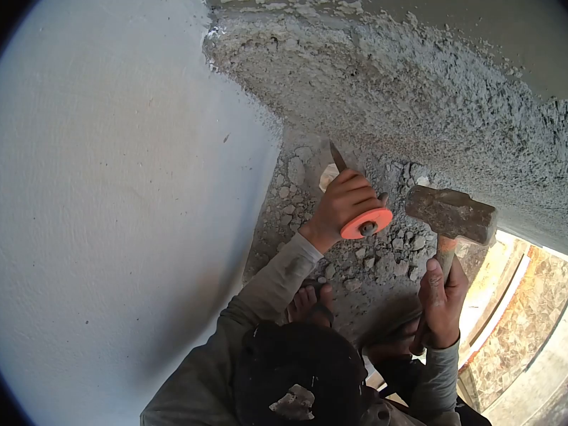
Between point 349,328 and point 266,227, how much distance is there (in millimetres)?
340

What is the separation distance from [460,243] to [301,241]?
394.9 cm

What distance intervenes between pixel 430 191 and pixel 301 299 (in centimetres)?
35.7

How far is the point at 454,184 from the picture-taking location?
384mm

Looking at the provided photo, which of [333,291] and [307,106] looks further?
[333,291]

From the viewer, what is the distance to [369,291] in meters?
0.472

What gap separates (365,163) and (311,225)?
189 millimetres

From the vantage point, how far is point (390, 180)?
0.407 metres

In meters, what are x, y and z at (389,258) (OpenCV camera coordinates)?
(0.231, 0.100, 0.432)

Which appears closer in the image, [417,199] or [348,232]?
[417,199]

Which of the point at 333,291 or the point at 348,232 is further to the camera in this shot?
the point at 333,291

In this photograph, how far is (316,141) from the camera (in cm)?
41.8

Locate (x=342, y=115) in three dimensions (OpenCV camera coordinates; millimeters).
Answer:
(69, -119, 241)

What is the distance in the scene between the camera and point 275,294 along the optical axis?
13.31 inches

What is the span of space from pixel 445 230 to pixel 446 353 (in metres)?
0.195

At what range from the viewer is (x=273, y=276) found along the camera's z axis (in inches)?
13.82

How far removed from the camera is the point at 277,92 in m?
0.208

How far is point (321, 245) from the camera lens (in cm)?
34.4

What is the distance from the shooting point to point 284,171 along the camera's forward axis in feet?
1.425

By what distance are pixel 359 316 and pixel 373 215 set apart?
1.131ft

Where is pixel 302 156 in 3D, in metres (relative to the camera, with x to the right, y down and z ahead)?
(0.036, -0.113, 0.430)
